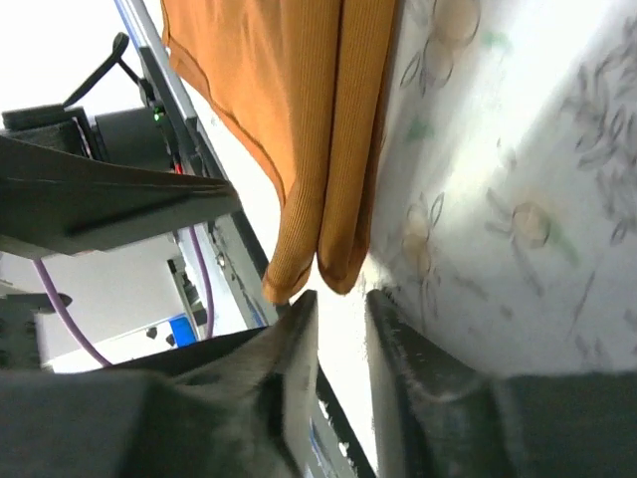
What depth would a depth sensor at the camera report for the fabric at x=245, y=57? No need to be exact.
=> 189mm
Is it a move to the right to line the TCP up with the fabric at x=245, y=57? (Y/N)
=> N
